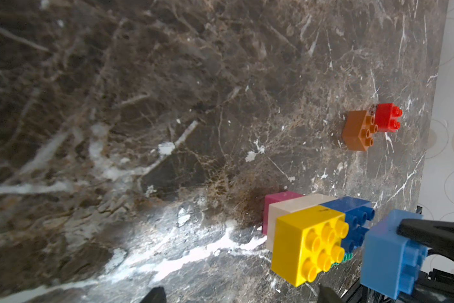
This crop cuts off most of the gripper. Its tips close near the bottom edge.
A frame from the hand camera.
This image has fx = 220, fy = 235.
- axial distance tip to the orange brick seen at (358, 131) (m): 0.168
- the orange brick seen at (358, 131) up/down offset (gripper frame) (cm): up by 2.3
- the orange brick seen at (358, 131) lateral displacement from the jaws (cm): right by 12.8
